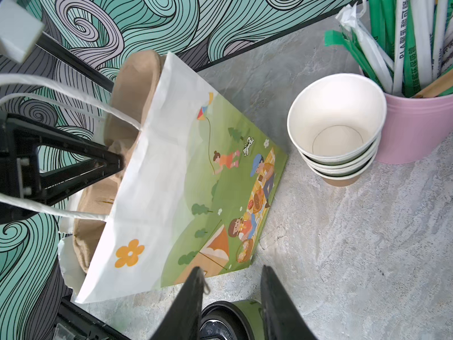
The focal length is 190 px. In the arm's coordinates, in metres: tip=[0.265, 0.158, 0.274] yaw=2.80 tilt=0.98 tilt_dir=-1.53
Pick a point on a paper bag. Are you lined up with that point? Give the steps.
Paper bag: pixel (203, 175)
Where the gripper would land if lowered vertically: (311, 263)
Error right in the image: about -0.065 m
Error up in the image: about 0.084 m
Image right, in the arm's axes = (cos(yaw), sin(yaw)) = (cos(2.80), sin(2.80)) = (-0.942, 0.335)
Image up, in the arm's axes = (-sin(yaw), cos(yaw)) = (-0.335, -0.942)
Move = error right * image right + error up * image up = -0.065 * (-0.942, 0.335) + 0.084 * (-0.335, -0.942) = (0.033, -0.101) m
Target = tip + move = (0.265, 0.158) + (0.033, -0.101) = (0.298, 0.057) m
Length of the move = sqrt(0.033^2 + (-0.101)^2) = 0.106 m
Lined up (within 0.02 m)? 0.106 >= 0.02, so no
